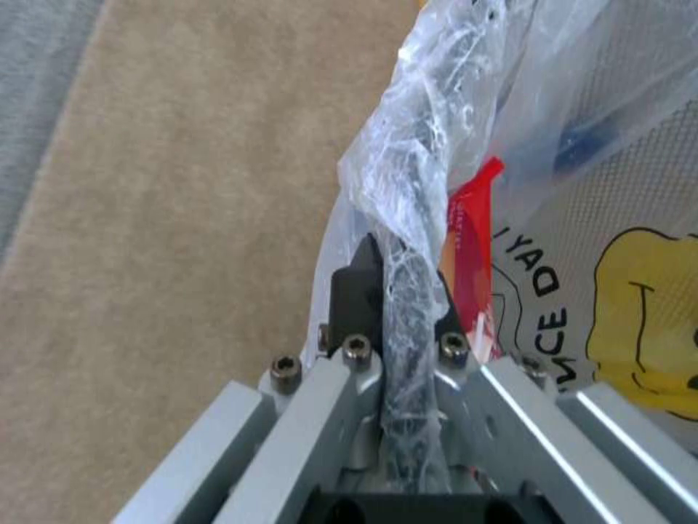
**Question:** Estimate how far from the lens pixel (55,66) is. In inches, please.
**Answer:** Approx. 18.8 in

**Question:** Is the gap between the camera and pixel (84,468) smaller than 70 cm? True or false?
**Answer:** True

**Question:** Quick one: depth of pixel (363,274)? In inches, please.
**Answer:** Approx. 5.0 in

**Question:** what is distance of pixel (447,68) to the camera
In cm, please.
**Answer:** Approx. 12.5 cm

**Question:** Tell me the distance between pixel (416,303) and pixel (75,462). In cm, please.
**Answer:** Approx. 41.1 cm

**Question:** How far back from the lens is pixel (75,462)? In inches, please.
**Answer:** Approx. 13.9 in

